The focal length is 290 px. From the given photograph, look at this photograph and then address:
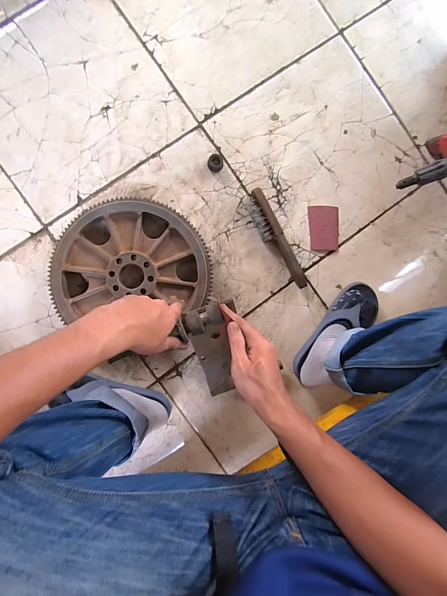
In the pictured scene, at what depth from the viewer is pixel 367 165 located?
2.211ft

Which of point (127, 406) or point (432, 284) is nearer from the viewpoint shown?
point (127, 406)

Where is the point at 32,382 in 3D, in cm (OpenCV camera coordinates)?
(-14.7, 6.6, 22.5)

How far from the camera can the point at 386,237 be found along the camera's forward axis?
68.1 cm

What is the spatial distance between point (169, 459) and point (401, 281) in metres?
0.660

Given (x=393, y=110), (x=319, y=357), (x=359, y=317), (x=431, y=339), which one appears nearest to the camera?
(x=431, y=339)

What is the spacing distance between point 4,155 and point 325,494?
81.9cm

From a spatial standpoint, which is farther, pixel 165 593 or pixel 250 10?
pixel 250 10

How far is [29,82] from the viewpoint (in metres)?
0.615

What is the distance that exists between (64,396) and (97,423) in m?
0.201

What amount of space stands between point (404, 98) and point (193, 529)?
3.029 feet

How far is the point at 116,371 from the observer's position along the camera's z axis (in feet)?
2.060

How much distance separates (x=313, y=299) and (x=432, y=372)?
363 mm

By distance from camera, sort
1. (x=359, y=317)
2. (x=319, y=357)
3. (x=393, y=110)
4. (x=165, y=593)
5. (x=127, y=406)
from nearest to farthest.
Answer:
(x=165, y=593)
(x=127, y=406)
(x=319, y=357)
(x=359, y=317)
(x=393, y=110)

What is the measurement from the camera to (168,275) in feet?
1.978

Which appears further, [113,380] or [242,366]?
[113,380]

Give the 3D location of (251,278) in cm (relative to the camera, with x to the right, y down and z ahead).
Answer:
(6.4, -4.4, 65.4)

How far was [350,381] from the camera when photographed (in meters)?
0.475

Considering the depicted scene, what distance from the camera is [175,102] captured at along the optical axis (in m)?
0.637

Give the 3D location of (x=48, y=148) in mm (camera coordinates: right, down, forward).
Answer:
(-372, -317, 618)

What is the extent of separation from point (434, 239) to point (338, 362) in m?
0.444

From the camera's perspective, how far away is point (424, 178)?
0.454 meters

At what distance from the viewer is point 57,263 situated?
577 millimetres
